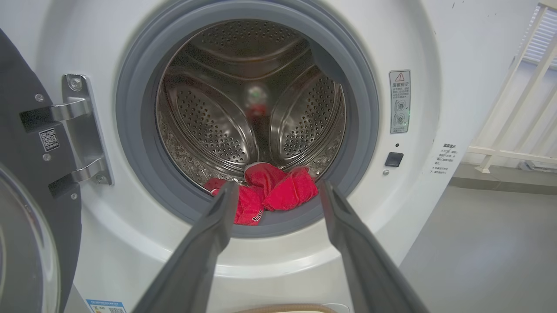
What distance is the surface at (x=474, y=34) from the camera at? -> 22.0 centimeters
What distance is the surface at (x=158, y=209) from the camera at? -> 31.3 centimeters
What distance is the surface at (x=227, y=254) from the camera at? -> 36.9 centimeters
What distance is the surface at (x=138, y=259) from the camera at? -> 33.2 centimeters
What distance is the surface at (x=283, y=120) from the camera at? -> 62.1 centimeters
